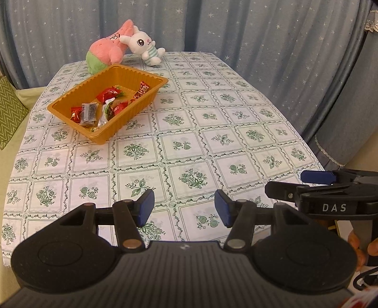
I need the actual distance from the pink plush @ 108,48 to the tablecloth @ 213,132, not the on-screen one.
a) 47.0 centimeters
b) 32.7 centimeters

a)

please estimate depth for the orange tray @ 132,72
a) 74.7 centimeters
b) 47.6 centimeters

b)

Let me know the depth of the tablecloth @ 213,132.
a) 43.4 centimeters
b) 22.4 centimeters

a)

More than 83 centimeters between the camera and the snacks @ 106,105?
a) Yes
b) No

b)

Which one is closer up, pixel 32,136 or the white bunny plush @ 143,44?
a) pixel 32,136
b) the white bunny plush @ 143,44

a)

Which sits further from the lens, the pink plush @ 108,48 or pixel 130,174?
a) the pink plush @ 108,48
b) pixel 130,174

a)

